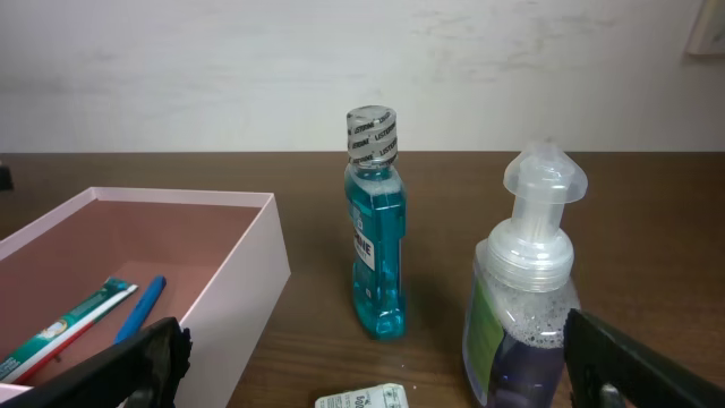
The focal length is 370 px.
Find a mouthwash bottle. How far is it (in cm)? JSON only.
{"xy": [374, 185], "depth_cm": 23.0}
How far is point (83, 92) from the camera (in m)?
0.654
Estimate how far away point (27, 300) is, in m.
0.302
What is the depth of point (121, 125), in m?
0.679
